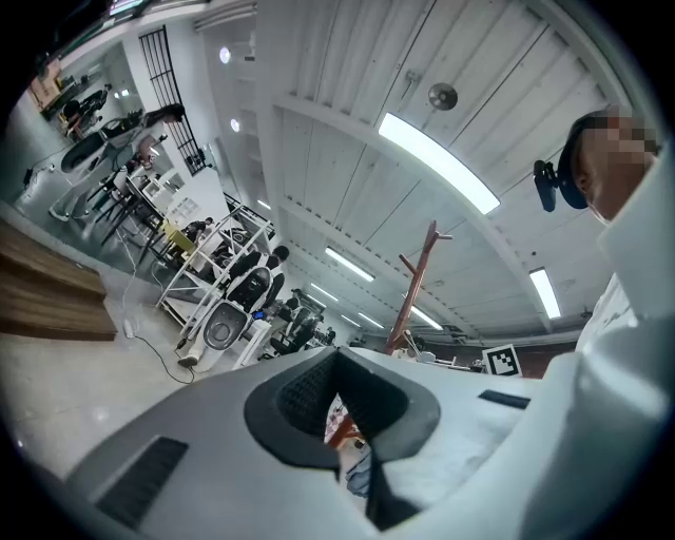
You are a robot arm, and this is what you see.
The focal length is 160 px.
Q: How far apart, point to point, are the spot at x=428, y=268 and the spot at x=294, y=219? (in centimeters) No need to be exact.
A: About 310 cm, straight-line.
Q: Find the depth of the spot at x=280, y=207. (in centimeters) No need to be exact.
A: 332 cm from the camera.
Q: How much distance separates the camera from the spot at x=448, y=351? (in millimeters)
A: Roughly 3704 mm from the viewpoint.
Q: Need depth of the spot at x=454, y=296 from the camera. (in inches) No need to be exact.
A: Around 113 in.
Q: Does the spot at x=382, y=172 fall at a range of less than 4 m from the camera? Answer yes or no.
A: yes
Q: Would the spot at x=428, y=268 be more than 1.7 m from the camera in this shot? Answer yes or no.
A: yes
